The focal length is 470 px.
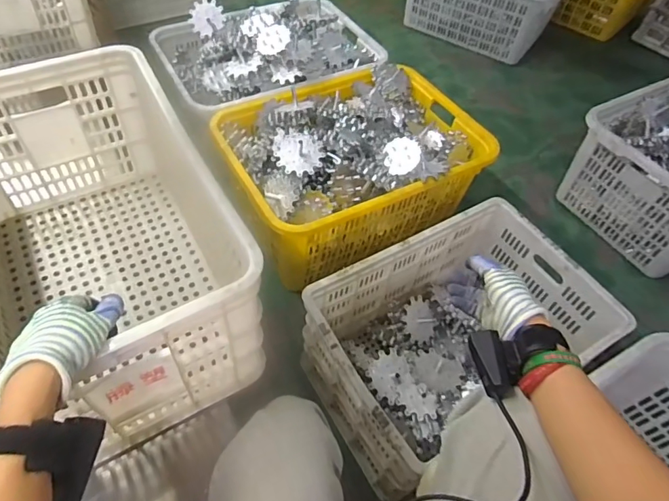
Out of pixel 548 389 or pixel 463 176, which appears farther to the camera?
pixel 463 176

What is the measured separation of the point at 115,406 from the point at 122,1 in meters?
2.274

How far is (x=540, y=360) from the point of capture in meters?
0.502

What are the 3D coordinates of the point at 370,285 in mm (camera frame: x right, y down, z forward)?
(92, 91, 1262)

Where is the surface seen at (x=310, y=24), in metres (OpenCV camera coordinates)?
(-0.096, -0.856, 1.720)

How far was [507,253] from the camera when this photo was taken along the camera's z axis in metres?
1.361

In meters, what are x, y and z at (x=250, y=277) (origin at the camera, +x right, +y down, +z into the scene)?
(-0.092, 0.029, 0.501)

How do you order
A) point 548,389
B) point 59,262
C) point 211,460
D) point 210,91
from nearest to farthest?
point 548,389 → point 211,460 → point 59,262 → point 210,91

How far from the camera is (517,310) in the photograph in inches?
21.86

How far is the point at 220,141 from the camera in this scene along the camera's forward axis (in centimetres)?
137.6

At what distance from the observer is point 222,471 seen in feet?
2.033

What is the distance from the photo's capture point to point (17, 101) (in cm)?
102.4

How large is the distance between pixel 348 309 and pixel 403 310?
0.189 m

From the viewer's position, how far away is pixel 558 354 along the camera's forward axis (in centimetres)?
49.9

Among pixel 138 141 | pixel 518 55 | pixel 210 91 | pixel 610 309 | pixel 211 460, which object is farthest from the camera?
pixel 518 55

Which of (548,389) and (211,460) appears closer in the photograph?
(548,389)

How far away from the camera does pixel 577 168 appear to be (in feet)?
5.481

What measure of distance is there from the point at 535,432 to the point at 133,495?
504 millimetres

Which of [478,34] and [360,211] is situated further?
[478,34]

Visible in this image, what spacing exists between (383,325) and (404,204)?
372 millimetres

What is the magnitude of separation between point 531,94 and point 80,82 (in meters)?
1.865

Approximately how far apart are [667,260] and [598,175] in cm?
33.3

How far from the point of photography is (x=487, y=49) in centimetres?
233.1
